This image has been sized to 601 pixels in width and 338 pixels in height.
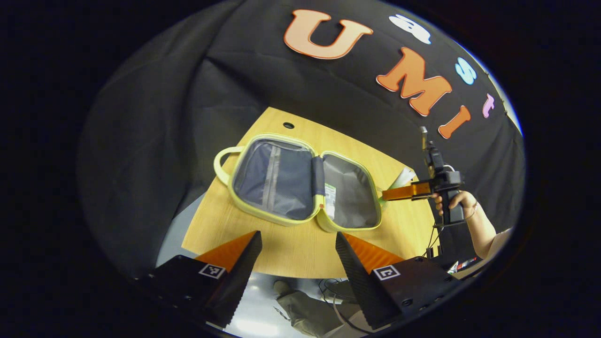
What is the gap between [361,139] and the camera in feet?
2.728

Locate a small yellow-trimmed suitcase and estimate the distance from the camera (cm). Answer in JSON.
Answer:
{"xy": [301, 180], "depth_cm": 43.9}

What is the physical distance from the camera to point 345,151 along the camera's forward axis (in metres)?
0.728

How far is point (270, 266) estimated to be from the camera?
0.273 meters

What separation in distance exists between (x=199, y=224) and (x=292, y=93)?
2.362ft

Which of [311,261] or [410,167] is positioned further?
[410,167]

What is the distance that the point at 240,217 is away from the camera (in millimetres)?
331

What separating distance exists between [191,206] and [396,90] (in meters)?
1.666

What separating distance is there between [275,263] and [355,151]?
2.283 ft

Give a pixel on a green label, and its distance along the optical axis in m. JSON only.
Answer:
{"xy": [329, 202], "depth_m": 0.431}

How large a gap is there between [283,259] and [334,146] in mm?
609

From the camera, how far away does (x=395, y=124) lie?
0.673 metres

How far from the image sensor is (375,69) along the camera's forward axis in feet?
1.462

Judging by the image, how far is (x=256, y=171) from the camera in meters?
0.408

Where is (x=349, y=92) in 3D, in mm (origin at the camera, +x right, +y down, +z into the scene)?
(234, -423, 589)

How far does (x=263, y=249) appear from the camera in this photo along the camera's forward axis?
0.977 ft

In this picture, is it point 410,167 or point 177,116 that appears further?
point 410,167

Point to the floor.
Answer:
(260, 300)

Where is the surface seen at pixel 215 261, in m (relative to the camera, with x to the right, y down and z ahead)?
(-0.060, 0.072, 0.076)

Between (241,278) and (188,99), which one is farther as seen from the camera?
(188,99)
